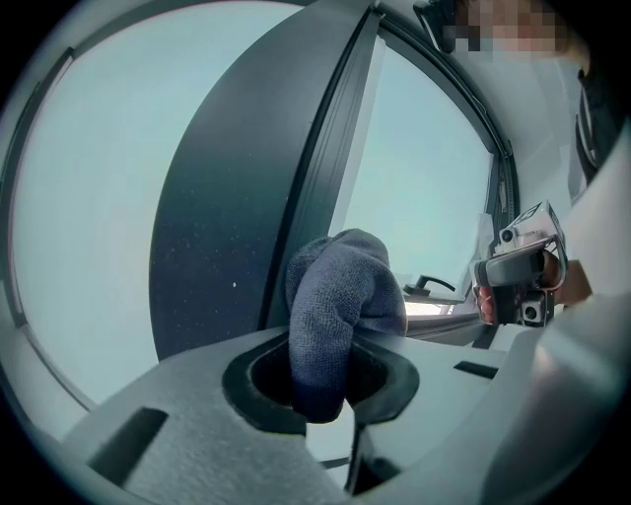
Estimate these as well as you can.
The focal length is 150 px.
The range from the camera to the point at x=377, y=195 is 13 in.
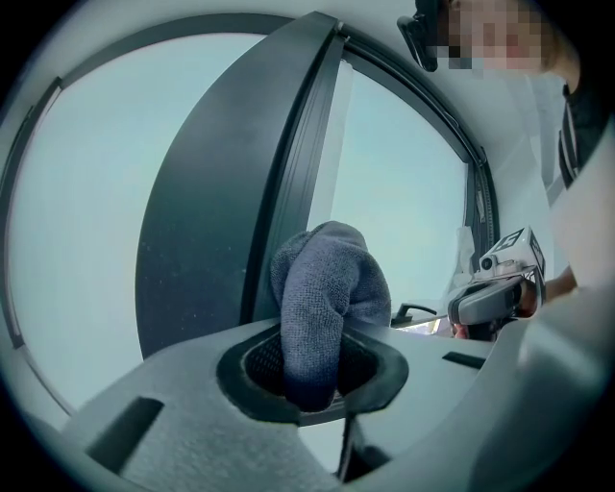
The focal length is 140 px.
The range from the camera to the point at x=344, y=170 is 12 in.
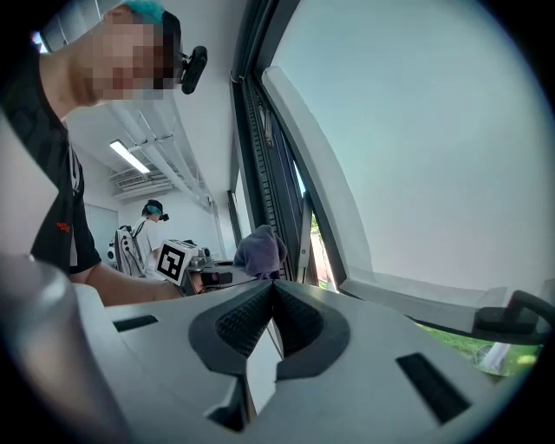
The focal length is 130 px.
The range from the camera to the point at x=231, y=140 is 32 in.
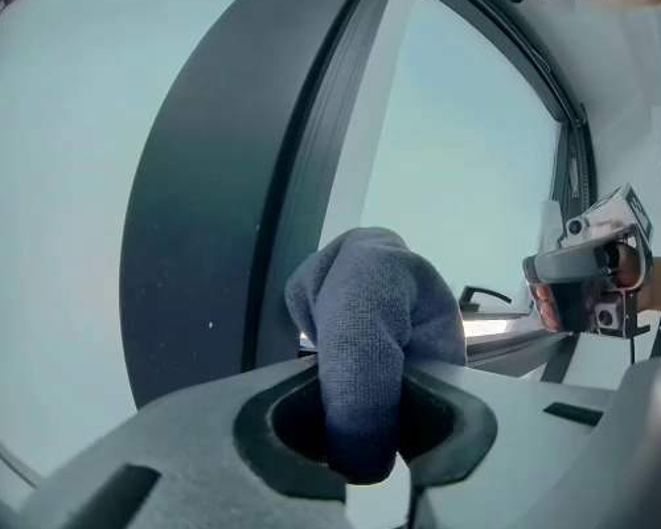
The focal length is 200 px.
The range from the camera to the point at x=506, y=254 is 17 in.
